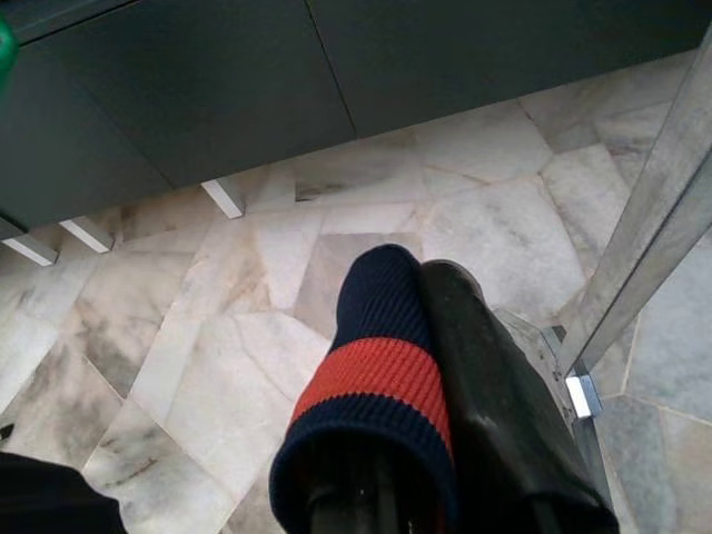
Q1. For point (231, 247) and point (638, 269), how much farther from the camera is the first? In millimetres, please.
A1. 864

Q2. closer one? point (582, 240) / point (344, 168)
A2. point (582, 240)

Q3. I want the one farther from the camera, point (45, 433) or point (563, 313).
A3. point (45, 433)

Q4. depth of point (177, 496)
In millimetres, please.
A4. 785

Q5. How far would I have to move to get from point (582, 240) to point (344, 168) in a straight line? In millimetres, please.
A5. 541

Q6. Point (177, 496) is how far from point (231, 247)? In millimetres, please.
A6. 515

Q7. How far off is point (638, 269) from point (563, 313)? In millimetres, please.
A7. 605

